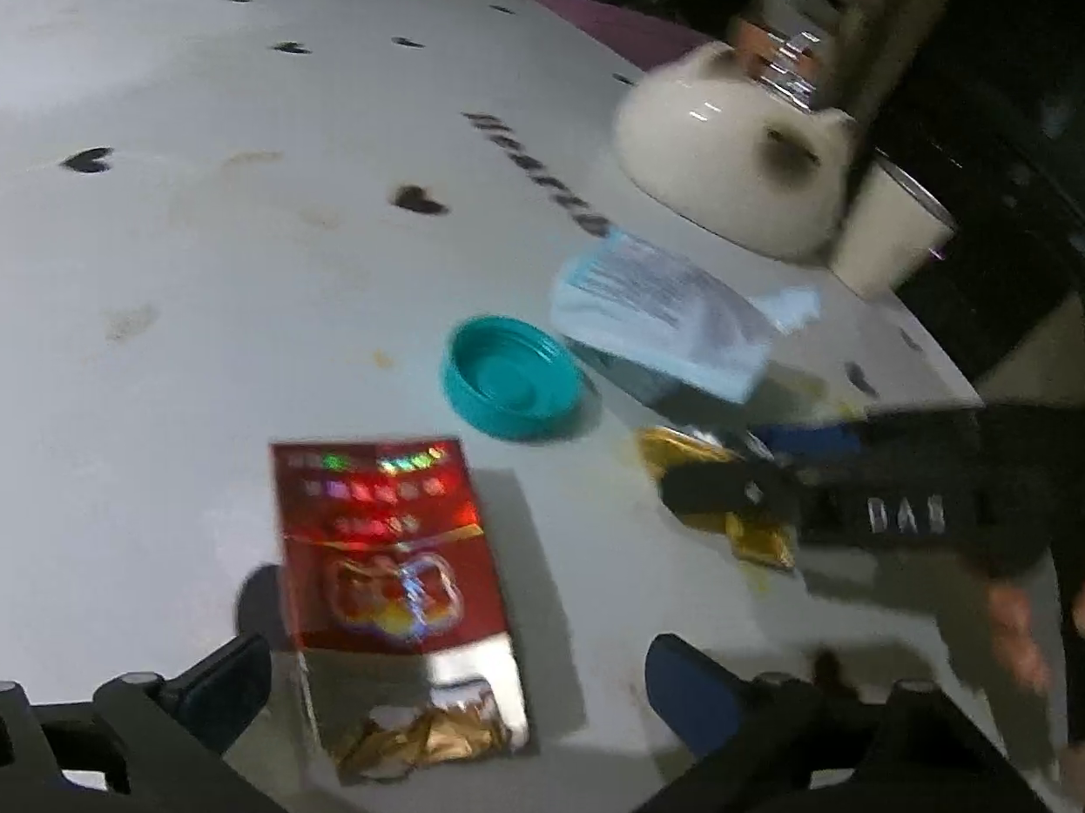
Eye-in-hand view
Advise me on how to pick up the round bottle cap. Grip it gently by its outer rim from opposite sides and lift straight up.
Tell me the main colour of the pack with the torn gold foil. Red and silver.
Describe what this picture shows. Gripper jaws hover over a white table with dark heart marks, holding a shiny pack, a plastic cap, crumpled wrappers and a cat-shaped container, while another black gripper reaches in from the right.
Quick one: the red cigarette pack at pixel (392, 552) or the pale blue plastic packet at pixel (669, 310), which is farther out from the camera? The pale blue plastic packet
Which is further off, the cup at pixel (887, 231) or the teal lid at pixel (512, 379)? The cup
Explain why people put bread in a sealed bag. A sealed bag keeps moisture in so the bread doesn't go stale as quickly.
